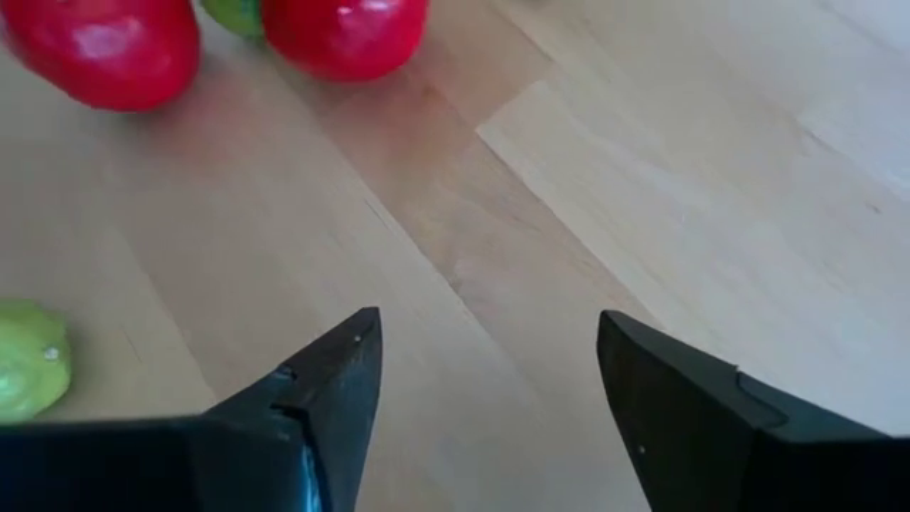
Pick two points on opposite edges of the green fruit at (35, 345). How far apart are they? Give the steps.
Actual size ≈ 3.8 cm
Edge pixels: (35, 305), (35, 414)
Size in the image = 414 - 305 = 109 px
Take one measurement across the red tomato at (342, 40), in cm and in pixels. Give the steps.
Actual size ≈ 5.7 cm
Edge pixels: (268, 40), (418, 40)
Size in the image = 418 - 268 = 150 px
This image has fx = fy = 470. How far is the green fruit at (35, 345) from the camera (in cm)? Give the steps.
Depth = focal length * actual size / size in the image = 470 * 3.8 / 109 = 16.4 cm
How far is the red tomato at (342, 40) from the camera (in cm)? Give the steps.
Depth = focal length * actual size / size in the image = 470 * 5.7 / 150 = 17.9 cm
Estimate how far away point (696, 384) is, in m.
0.073
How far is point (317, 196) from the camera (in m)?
0.190
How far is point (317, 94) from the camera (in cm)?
20.5
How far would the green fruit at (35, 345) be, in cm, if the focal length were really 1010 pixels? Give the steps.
Depth = focal length * actual size / size in the image = 1010 * 3.8 / 109 = 35.2 cm
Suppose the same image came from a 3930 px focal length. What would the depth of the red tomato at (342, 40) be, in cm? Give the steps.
Depth = focal length * actual size / size in the image = 3930 * 5.7 / 150 = 149.3 cm
